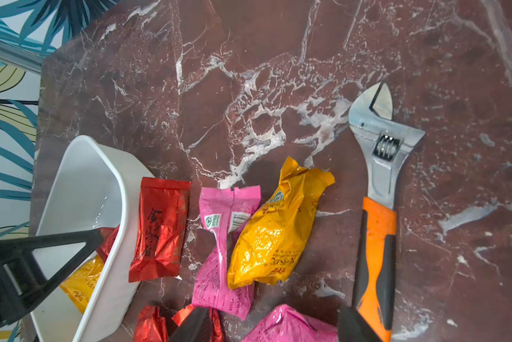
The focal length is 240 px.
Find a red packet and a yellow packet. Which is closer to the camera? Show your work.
Red packet: at (165, 195), depth ≈ 26.7 cm
Yellow packet: at (276, 232), depth ≈ 16.7 cm
Compare the depths: 16.7 < 26.7
Closer: yellow packet
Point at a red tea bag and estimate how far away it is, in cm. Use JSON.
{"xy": [219, 341], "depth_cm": 24.0}
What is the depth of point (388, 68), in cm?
18.9
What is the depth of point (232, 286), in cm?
18.1
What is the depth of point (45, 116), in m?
0.51
